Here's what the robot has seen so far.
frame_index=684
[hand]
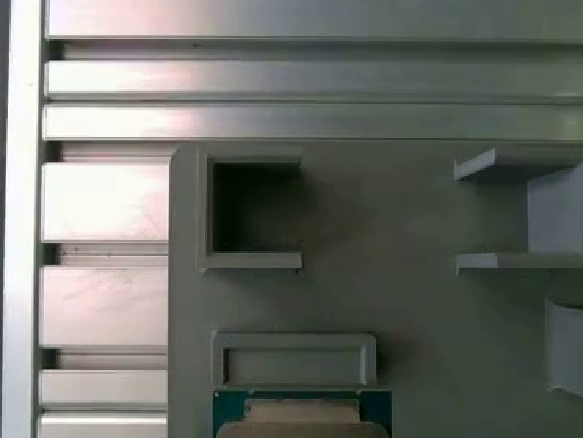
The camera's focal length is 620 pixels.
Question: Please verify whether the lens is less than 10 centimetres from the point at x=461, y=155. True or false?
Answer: false

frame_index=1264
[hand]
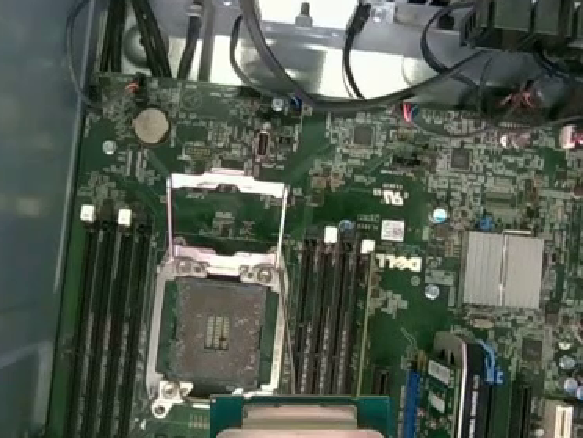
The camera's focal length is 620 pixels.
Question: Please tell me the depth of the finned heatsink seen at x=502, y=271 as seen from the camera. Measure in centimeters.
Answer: 36 centimetres

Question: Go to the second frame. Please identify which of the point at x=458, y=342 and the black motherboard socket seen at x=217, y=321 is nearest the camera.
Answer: the point at x=458, y=342

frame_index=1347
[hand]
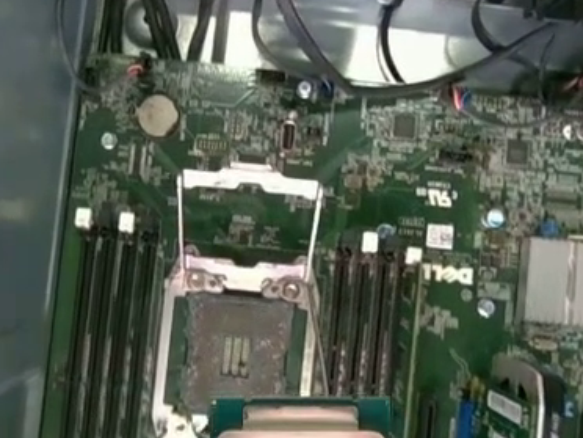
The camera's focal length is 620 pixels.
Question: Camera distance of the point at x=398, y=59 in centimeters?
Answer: 33 centimetres

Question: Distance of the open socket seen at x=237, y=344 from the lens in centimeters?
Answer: 30 centimetres

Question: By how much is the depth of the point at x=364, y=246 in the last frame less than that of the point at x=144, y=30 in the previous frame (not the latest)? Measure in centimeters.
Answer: 8 centimetres

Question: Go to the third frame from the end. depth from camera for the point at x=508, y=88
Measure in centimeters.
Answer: 25 centimetres

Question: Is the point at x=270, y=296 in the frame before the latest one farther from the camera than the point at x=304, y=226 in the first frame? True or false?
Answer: true

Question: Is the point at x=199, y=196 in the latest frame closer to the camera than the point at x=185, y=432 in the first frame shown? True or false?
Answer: false

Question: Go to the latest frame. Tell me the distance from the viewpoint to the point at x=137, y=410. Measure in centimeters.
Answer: 30 centimetres

